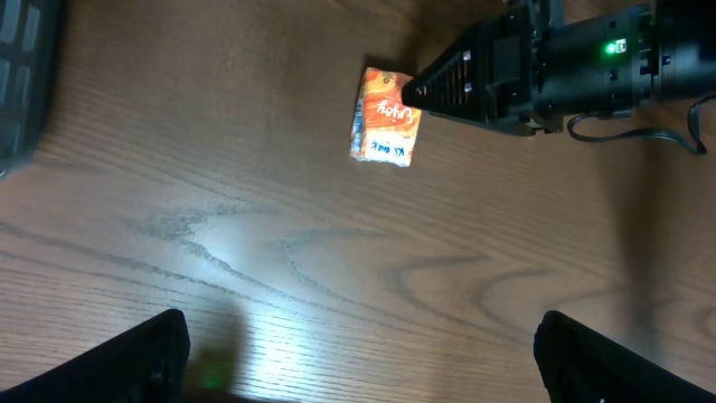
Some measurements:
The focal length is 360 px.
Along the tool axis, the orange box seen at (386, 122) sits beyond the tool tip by 0.225 meters.
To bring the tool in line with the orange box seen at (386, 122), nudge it right.
